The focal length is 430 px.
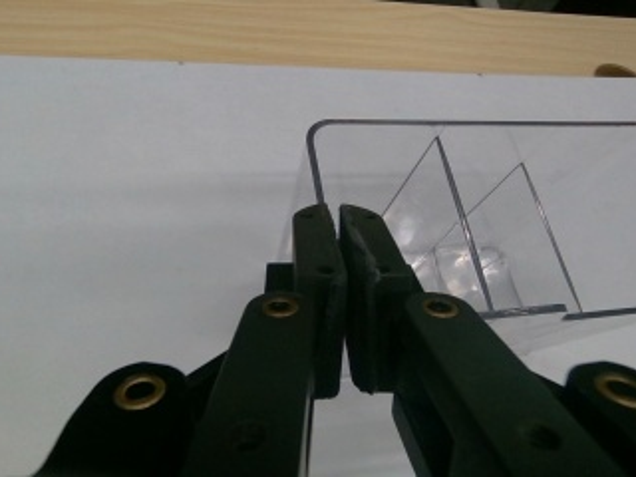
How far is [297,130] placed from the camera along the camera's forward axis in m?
0.25

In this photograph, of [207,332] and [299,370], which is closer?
[299,370]

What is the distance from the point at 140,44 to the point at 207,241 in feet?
0.53

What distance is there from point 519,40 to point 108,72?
1.031 feet

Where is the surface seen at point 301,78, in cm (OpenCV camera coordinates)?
(-1.1, -10.0, 26.8)

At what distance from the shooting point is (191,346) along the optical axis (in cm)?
18.8

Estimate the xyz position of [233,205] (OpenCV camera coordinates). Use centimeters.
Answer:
(-4.4, -1.7, 22.2)

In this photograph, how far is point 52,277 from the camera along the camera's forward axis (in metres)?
0.19

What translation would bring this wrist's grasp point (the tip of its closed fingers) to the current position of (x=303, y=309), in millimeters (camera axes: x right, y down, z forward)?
(-9, 10, -38)

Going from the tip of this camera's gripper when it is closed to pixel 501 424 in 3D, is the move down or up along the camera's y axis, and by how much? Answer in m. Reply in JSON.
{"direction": "down", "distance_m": 0.020}

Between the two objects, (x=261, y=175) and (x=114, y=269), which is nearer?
(x=114, y=269)

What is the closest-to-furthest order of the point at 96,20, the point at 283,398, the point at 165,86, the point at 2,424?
1. the point at 283,398
2. the point at 2,424
3. the point at 165,86
4. the point at 96,20

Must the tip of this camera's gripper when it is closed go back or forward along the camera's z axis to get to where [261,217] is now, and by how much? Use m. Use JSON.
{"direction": "forward", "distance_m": 0.110}

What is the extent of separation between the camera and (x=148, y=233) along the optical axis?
0.21 meters

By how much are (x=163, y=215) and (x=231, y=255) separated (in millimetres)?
40

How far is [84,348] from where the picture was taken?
0.18 metres

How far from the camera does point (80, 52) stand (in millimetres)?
270

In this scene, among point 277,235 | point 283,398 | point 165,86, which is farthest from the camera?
point 165,86

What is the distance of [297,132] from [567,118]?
0.19 m

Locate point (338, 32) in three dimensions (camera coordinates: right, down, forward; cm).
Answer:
(1.5, -15.3, 32.0)

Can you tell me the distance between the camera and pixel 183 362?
0.605 ft

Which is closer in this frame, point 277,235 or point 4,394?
point 4,394

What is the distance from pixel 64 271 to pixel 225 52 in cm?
18.1

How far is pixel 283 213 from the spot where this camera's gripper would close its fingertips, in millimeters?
117

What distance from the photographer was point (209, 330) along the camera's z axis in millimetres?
192

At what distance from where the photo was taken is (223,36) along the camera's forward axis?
0.30m
